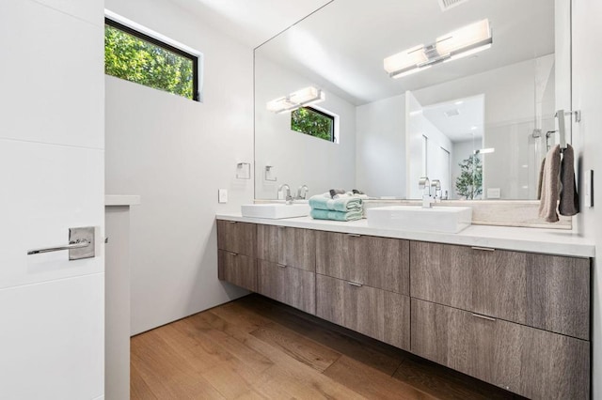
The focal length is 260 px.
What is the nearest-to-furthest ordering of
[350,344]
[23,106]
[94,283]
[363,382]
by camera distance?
[23,106] → [94,283] → [363,382] → [350,344]

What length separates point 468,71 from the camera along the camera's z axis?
5.26ft

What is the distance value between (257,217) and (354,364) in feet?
3.92

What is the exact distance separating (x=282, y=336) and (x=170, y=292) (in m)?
0.95

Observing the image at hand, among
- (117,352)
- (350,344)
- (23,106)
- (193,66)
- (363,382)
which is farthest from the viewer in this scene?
(193,66)

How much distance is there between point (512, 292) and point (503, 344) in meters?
0.21

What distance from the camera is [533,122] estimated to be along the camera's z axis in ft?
4.63

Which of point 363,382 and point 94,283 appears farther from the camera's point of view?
point 363,382

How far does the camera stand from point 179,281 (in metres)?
2.11

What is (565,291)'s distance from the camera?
0.92 meters

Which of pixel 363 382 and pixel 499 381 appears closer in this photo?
pixel 499 381

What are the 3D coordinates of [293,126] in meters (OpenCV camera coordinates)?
(-0.07, -0.74, 2.60)

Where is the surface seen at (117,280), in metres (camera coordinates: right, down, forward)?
(-0.73, 0.32, 1.04)

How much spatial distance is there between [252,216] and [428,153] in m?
1.38

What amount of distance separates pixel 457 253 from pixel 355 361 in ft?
3.08

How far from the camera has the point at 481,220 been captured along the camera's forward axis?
1556 millimetres

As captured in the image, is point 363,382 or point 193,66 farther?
point 193,66

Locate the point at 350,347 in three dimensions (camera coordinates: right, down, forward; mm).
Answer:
(328, 983, 1724)

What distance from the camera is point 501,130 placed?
4.86 feet

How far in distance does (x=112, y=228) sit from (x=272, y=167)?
1772 millimetres

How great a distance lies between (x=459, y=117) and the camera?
162 cm

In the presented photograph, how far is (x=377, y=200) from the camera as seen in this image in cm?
200

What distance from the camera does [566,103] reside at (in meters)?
1.28
